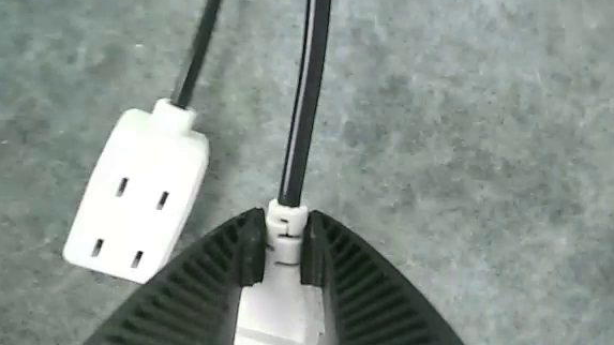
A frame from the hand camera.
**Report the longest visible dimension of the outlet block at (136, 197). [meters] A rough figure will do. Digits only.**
0.06

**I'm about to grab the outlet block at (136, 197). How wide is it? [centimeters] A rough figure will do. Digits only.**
3

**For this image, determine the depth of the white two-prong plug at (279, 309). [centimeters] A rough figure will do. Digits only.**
14

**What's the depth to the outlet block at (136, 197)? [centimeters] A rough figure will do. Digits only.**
15

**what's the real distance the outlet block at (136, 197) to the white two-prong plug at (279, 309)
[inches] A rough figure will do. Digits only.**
2

